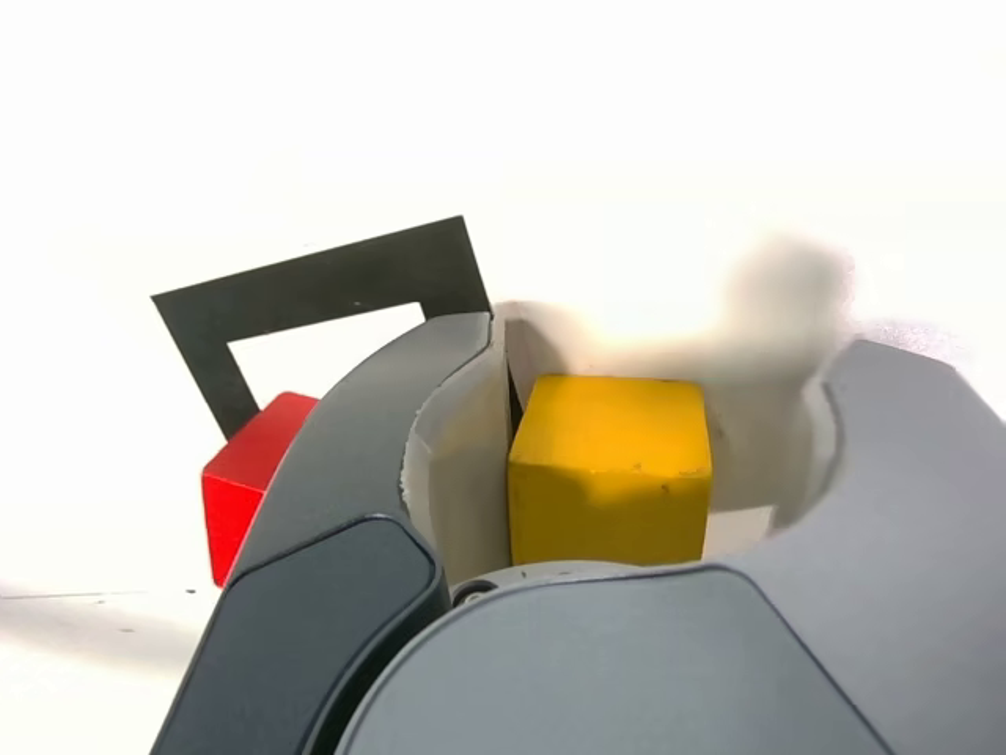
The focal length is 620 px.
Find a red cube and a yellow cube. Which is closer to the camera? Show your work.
Red cube: pixel (252, 482), depth ≈ 14.5 cm
Yellow cube: pixel (609, 466), depth ≈ 12.1 cm
Comparison: 12.1 < 14.5
Closer: yellow cube
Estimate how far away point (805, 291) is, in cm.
13.4
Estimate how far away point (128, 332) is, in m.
0.182
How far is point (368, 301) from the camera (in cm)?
15.9
